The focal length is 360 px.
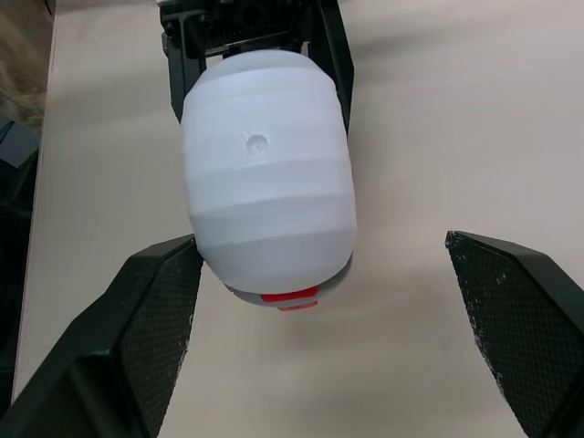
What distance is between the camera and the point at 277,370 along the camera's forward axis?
133mm

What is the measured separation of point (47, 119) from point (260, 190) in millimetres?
210

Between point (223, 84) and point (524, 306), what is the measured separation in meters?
0.083

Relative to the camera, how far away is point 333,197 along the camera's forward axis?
0.278 feet

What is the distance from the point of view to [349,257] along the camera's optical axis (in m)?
0.097

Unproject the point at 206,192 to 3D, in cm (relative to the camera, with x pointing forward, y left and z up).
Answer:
(8.5, 2.1, 0.7)

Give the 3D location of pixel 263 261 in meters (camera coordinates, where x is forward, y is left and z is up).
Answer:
(0.083, 0.007, -0.009)

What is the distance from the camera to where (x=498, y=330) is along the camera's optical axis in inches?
3.05

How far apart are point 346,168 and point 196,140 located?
3.8 centimetres

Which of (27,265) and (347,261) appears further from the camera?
(27,265)

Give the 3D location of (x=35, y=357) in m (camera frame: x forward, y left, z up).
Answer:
(0.169, 0.124, -0.065)

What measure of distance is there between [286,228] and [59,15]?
28.4 centimetres

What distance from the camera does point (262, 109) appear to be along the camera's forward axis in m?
0.085

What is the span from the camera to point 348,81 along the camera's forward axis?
0.124 meters

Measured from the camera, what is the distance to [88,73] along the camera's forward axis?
227 mm

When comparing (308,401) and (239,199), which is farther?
(308,401)

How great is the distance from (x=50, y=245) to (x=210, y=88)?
0.157 metres

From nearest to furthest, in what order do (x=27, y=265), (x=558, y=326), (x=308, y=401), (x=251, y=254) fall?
(x=558, y=326) < (x=251, y=254) < (x=308, y=401) < (x=27, y=265)

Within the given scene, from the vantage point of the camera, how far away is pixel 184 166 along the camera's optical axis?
92mm

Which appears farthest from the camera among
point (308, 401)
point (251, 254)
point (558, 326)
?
point (308, 401)

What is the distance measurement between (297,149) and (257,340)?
0.082 metres

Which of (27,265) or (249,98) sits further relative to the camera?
(27,265)

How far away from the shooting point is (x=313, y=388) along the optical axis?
0.421ft
